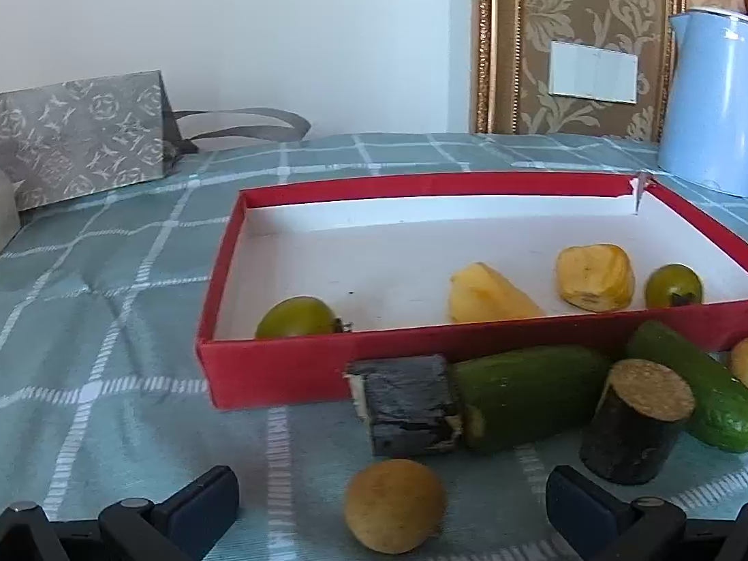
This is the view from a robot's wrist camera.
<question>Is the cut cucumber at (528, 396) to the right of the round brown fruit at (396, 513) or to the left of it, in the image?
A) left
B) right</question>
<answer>B) right</answer>
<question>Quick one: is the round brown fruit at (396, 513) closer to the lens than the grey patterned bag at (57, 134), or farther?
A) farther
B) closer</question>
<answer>B) closer</answer>
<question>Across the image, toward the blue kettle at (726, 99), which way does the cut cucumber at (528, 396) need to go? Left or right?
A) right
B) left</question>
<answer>A) right</answer>
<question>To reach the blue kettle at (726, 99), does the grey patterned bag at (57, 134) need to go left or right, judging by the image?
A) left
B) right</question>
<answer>B) right</answer>
